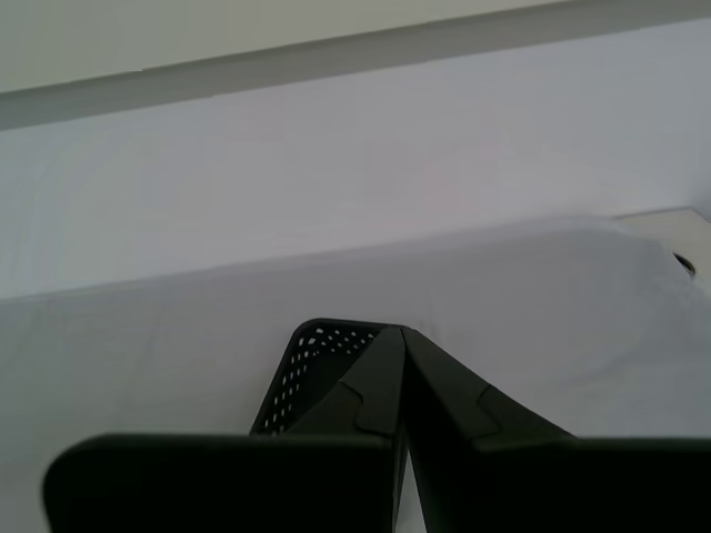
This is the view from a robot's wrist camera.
Find the depth of point (291, 265). Roughly is fine. Spell it out.

six hundred fourteen millimetres

Work out whether point (94, 311) or point (617, 324) is the more distant one.

point (94, 311)

Tell me the distance from the viewpoint to point (558, 313). Roughly is fine. Spell it out.

four hundred ninety-seven millimetres

Not the pixel distance, the real one: how far is point (291, 265) from point (617, 324)? Roughly is fine. Spell it out.

four hundred eleven millimetres

what is distance of point (43, 264) to the camera
Roughly is fine. Spell it out.

five hundred forty millimetres

